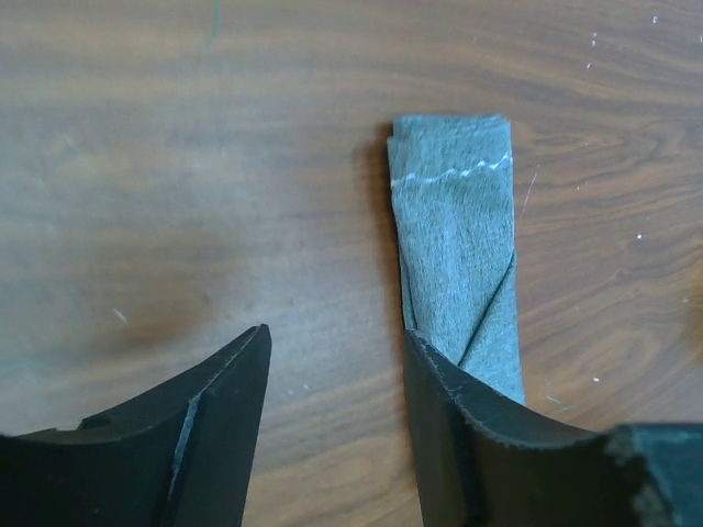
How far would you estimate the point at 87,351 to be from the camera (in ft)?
0.627

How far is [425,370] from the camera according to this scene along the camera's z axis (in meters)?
0.104

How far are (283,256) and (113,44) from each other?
0.123 meters

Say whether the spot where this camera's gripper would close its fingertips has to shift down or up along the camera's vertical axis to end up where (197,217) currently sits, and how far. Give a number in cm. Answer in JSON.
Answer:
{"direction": "up", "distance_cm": 4.8}

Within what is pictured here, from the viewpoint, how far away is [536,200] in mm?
327

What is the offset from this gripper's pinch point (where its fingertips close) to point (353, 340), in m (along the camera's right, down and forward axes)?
(0.005, 0.020, 0.110)

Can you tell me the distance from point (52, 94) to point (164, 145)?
4.6cm

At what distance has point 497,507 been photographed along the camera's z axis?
0.057m

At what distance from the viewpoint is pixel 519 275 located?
32.5cm

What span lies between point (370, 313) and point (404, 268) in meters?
0.035

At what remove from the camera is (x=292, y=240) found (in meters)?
0.234

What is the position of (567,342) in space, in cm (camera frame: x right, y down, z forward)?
(17.8, 6.4, 36.2)

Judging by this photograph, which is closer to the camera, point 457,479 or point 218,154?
point 457,479

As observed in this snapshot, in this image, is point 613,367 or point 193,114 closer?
point 193,114

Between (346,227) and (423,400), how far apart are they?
0.522 ft

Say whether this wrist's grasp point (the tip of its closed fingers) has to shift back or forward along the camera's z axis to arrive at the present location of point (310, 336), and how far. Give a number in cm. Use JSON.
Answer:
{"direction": "forward", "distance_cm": 9.6}

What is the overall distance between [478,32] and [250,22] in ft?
0.511

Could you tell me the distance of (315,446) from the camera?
0.252 metres

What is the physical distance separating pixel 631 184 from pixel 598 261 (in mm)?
82

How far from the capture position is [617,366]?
1.328 ft

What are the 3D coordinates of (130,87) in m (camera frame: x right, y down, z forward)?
(-0.102, -0.080, 0.190)

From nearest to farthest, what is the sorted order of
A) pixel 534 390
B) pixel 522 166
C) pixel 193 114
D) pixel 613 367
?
1. pixel 193 114
2. pixel 522 166
3. pixel 534 390
4. pixel 613 367

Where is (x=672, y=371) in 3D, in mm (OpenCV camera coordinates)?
(340, 113, 458)

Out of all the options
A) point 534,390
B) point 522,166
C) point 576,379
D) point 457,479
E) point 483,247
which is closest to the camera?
point 457,479

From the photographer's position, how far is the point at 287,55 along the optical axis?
0.223m

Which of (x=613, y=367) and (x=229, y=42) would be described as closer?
(x=229, y=42)

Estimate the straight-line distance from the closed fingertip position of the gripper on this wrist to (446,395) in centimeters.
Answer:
6.6
